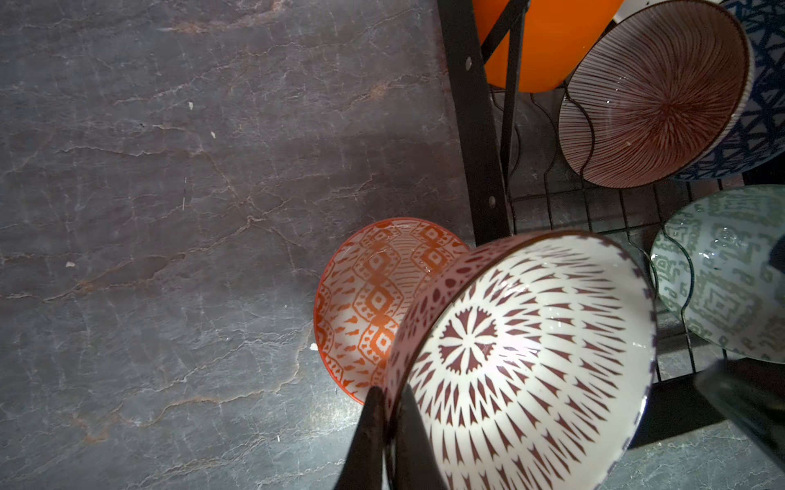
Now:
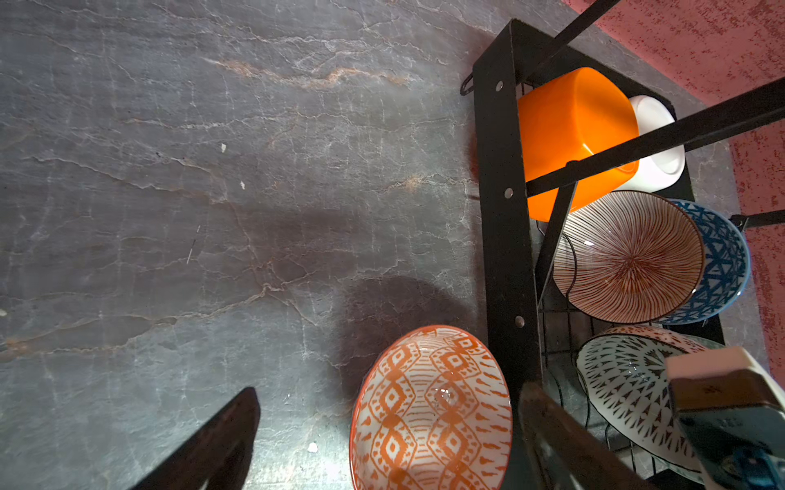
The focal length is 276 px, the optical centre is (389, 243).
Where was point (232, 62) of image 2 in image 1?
[182, 24]
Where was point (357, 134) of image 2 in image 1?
[311, 57]
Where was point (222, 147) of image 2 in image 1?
[190, 105]
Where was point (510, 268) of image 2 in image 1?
[479, 148]
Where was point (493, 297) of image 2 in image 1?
[472, 187]
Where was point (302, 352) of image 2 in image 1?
[291, 269]
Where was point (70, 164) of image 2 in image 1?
[85, 149]
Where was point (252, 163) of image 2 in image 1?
[217, 112]
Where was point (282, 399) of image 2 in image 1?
[281, 309]
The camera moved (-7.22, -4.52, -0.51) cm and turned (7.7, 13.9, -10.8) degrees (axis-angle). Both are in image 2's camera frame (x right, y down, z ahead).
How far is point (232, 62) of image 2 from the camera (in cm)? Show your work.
Match in image 1: (182, 24)
Lens distortion: small, but non-square pixels can throw off triangulation
Estimated depth ≈ 21.4 cm
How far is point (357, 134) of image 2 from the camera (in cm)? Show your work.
Match in image 1: (311, 57)
Lens distortion: small, but non-square pixels can throw off triangulation
Estimated depth ≈ 24.6 cm
